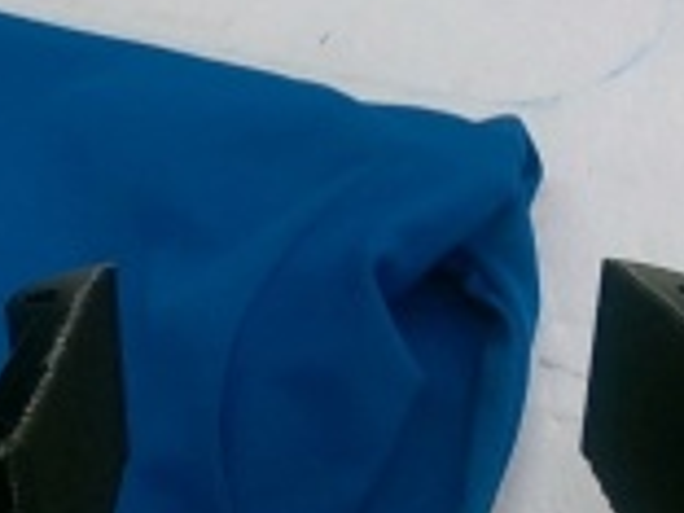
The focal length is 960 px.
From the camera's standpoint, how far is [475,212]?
182 millimetres

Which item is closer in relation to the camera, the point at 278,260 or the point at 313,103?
the point at 278,260

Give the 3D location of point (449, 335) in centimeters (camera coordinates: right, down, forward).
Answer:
(1.9, 1.5, 17.5)

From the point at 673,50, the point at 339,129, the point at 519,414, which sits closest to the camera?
the point at 519,414

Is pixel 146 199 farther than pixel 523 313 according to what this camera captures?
Yes

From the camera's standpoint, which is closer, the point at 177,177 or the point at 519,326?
the point at 519,326

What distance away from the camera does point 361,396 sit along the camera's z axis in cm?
16.2

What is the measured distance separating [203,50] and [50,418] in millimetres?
184

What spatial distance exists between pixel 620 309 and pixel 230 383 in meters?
0.08

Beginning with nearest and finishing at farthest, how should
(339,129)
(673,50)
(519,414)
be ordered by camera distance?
(519,414)
(339,129)
(673,50)

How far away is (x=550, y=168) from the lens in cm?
20.7

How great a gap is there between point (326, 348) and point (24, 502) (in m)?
0.10

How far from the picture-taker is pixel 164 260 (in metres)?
0.19

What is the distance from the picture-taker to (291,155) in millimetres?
201

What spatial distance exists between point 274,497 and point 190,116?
0.314 feet

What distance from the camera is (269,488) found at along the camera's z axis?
15.4cm

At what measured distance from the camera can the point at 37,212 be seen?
21.0 cm

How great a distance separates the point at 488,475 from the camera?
154 mm

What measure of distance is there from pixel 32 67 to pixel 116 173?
0.05 m

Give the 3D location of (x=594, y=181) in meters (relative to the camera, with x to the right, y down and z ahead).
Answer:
(0.051, -0.015, 0.203)

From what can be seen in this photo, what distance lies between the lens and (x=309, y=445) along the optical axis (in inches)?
6.22

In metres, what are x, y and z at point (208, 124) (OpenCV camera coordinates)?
(-0.030, -0.028, 0.210)

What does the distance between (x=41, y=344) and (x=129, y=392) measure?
87 mm
